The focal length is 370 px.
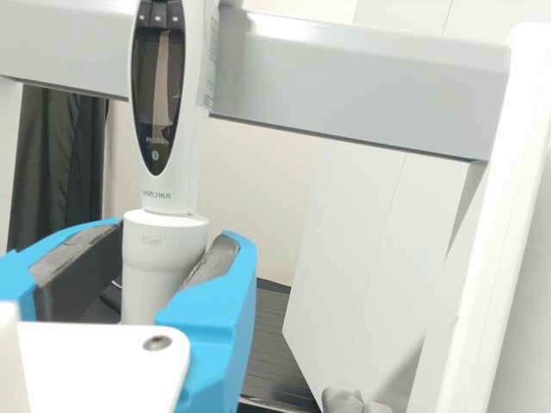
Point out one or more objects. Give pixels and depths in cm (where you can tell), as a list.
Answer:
- wider white collar (163, 231): 11.3 cm
- pipette (159, 103)

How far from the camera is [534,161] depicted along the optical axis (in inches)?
6.14

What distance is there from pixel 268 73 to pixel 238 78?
0.01 metres

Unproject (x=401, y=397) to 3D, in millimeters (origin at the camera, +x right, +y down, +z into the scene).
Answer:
(90, 141, 278)

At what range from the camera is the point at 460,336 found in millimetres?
163

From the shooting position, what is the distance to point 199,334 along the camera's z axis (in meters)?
0.08

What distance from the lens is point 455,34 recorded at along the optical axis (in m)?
0.26

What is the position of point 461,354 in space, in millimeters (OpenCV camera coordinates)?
(78, 63, 162)

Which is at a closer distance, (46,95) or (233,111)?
(233,111)

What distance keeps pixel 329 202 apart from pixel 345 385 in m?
0.18

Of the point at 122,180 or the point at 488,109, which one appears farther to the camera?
the point at 122,180

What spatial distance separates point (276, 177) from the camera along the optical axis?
3.377ft

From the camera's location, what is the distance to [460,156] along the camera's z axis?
0.17 m

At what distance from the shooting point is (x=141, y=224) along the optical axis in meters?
0.11

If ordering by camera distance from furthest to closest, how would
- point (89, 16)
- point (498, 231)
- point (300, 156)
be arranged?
point (300, 156), point (89, 16), point (498, 231)

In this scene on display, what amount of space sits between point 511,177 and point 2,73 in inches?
9.91

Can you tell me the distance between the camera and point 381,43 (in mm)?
168

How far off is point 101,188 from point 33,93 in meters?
0.31
